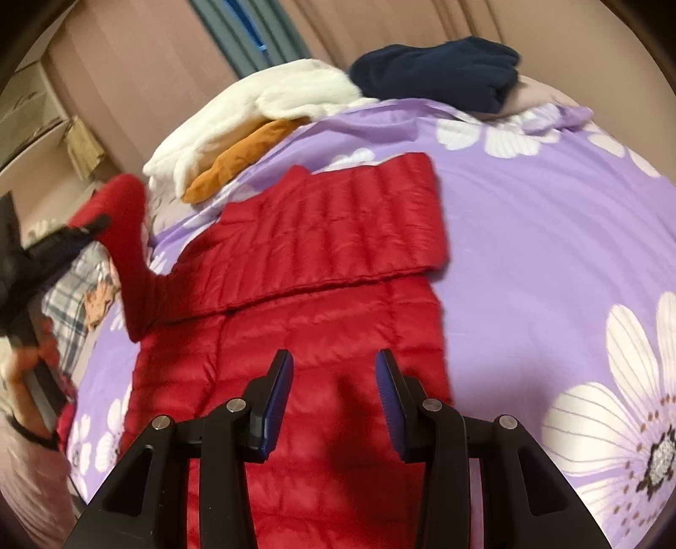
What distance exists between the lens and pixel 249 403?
80 mm

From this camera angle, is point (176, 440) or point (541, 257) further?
point (541, 257)

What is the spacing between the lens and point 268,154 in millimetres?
472

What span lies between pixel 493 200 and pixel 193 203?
64.6cm

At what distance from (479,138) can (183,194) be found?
0.61 metres

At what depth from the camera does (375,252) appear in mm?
236

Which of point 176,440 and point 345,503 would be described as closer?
point 176,440

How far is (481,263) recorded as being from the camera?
202mm

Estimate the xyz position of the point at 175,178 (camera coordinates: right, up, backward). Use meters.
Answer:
(-0.401, 0.278, -0.510)

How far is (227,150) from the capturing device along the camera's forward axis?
19.15 inches

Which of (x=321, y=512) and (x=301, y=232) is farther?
(x=301, y=232)

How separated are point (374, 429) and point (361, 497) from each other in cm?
4.8

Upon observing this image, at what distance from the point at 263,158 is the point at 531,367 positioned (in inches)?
21.69

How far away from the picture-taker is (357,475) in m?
0.13

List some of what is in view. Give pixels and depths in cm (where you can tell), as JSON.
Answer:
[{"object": "orange garment", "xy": [241, 156], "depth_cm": 47.7}, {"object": "white fleece garment", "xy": [262, 106], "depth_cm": 45.2}, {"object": "plaid garment", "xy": [72, 300]}, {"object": "navy blue garment", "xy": [435, 72]}]

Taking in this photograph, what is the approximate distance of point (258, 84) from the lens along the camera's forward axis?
0.45m

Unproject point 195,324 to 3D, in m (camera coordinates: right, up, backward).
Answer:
(-0.176, -0.043, -0.289)

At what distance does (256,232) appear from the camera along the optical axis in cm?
35.4
